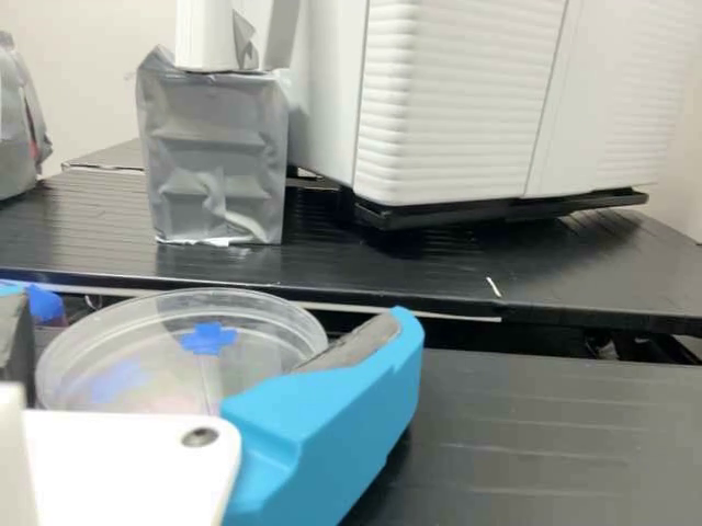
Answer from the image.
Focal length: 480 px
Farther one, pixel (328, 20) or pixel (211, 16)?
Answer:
pixel (328, 20)
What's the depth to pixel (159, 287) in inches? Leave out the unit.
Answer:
11.0
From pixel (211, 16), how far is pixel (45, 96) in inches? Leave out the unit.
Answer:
23.2
